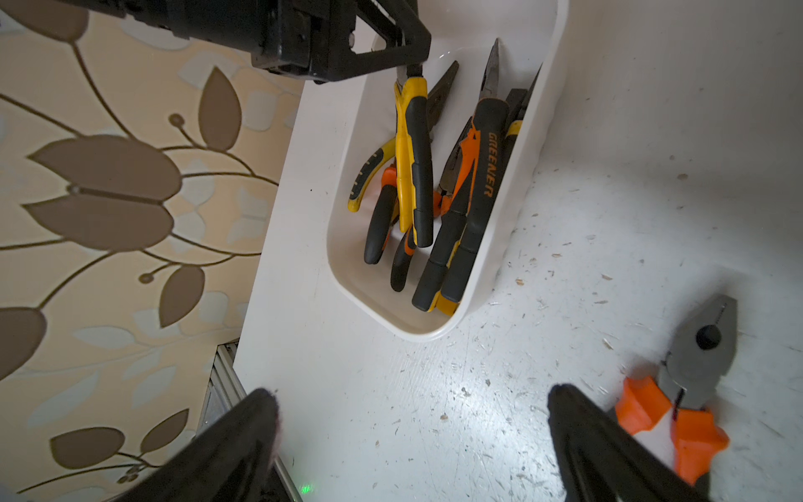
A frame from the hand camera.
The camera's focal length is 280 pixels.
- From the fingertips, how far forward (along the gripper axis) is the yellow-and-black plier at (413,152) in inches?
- 5.4 in in the pointing direction.
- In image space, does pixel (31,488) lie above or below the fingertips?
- Pixel (31,488) appears below the fingertips in the picture.
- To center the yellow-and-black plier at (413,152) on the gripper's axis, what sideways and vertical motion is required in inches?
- Jog 0.1 in to the right and 2.2 in up.
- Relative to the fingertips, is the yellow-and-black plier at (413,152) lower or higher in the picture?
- In the picture, the yellow-and-black plier at (413,152) appears higher than the fingertips.
